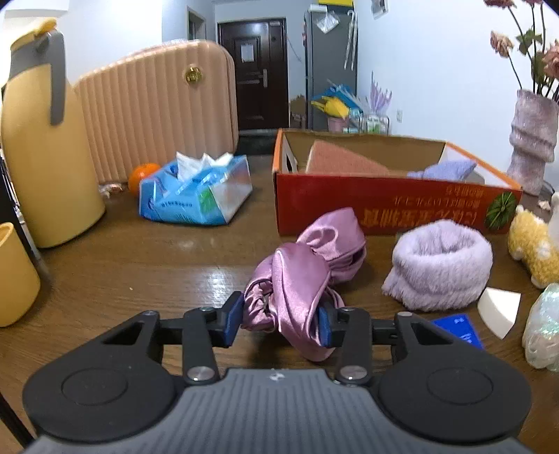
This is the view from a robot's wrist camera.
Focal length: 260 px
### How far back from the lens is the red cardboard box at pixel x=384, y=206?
24.9 centimetres

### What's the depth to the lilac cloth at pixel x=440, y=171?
28.5 centimetres

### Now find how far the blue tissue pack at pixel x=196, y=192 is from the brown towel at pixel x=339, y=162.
16.5 centimetres

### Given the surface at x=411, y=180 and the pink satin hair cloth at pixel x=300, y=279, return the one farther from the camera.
the surface at x=411, y=180

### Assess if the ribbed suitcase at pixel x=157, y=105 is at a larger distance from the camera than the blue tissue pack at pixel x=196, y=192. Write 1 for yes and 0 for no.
1

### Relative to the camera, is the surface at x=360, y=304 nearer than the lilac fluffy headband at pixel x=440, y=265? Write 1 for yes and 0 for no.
0

